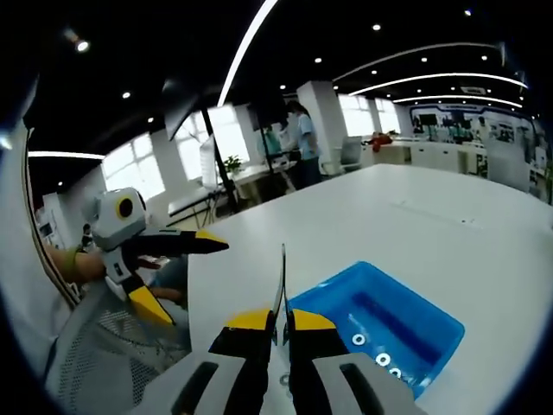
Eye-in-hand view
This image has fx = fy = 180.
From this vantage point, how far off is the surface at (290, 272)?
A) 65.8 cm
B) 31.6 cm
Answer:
B) 31.6 cm
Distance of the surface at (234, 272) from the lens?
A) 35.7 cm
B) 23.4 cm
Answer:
A) 35.7 cm
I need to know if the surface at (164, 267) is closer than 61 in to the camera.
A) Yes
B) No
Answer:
A) Yes
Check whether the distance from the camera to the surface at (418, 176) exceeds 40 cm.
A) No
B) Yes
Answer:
B) Yes
